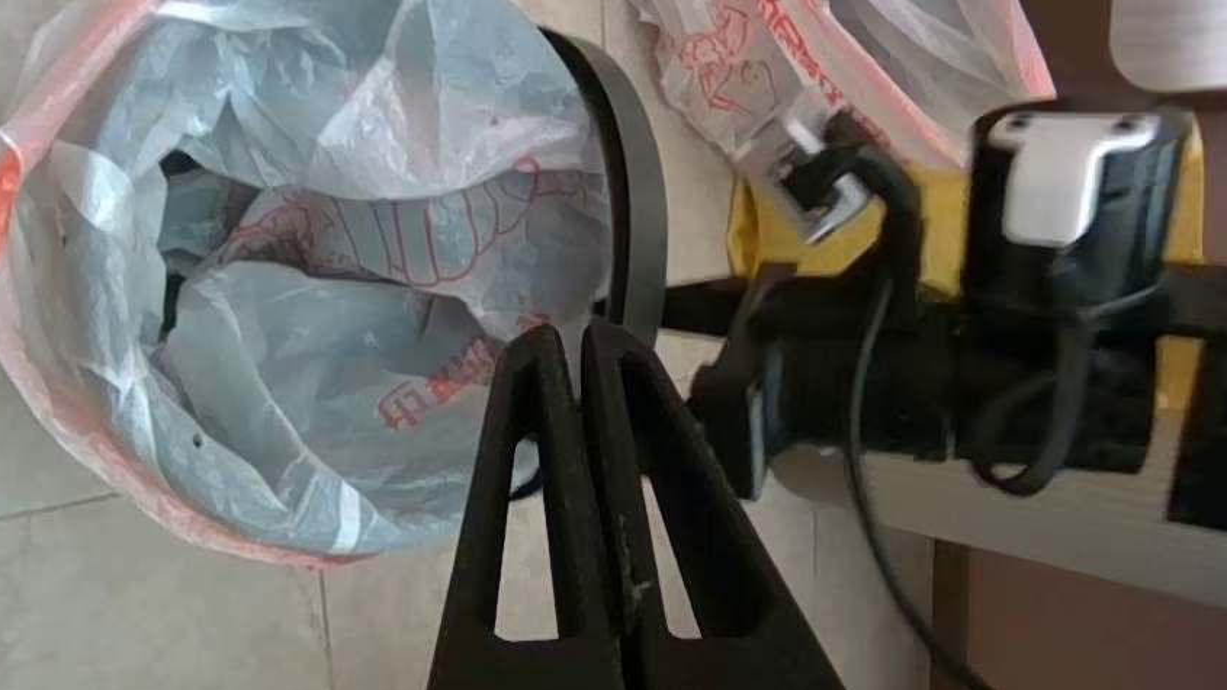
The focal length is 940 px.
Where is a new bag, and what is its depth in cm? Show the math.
Pixel: (323, 150)
Endpoints: (65, 449), (529, 19)
Apparent span = sqrt((529 - 65)^2 + (449 - 19)^2) = 633 px
Physical span ≈ 25.0 cm
Distance from the camera = focal length * physical span / apparent span = 940 * 25.0 / 633 = 37.1 cm
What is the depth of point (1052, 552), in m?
0.802
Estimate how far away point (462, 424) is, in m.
0.423
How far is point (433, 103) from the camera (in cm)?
38.9
